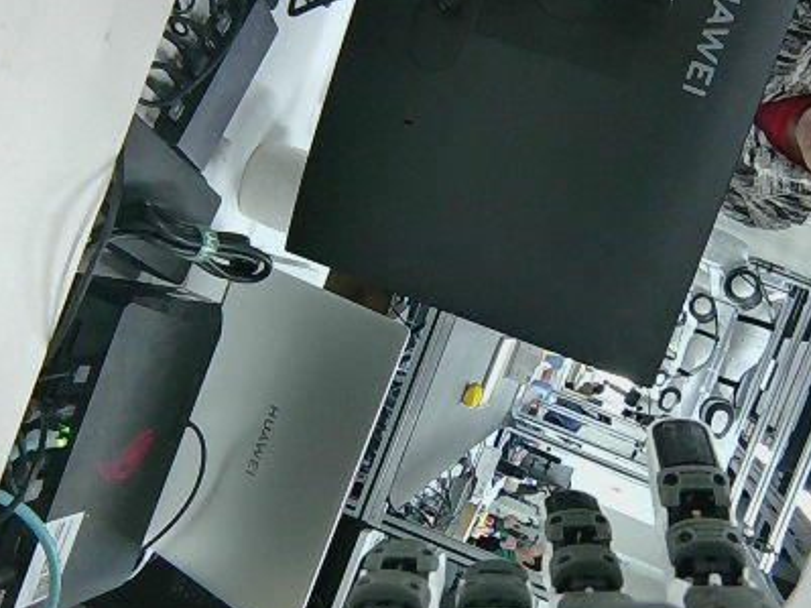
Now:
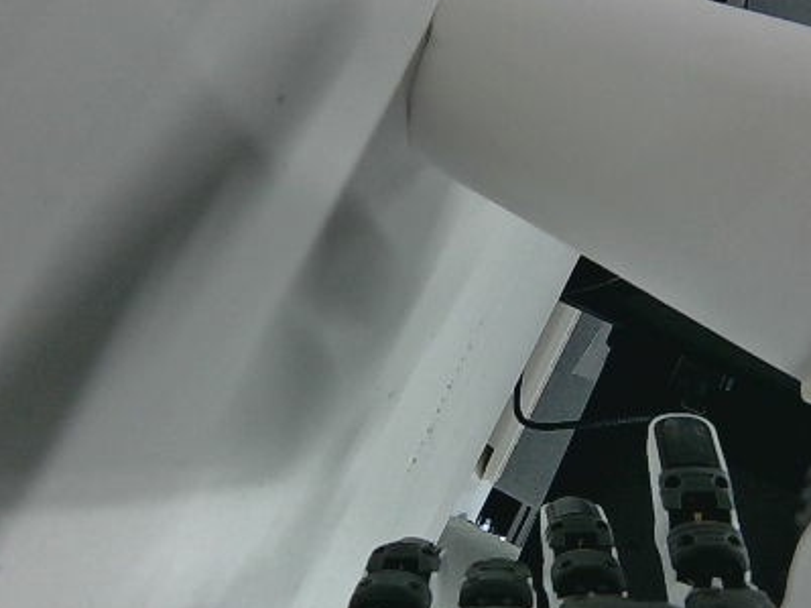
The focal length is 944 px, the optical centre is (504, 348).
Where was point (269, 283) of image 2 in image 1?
out of view
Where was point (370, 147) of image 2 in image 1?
out of view
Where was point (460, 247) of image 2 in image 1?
out of view
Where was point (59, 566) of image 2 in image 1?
out of view
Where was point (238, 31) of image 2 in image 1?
out of view
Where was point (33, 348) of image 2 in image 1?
out of view
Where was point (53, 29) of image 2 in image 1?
out of view
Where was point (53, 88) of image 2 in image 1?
out of view
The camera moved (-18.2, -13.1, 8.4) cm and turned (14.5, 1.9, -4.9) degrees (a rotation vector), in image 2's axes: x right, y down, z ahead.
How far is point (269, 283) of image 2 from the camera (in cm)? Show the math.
Same point in image 1: out of view, so can't triangulate
Depth ≈ 18.5 cm
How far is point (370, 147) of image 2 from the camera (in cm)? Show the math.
Same point in image 1: out of view, so can't triangulate
Depth ≈ 20.1 cm
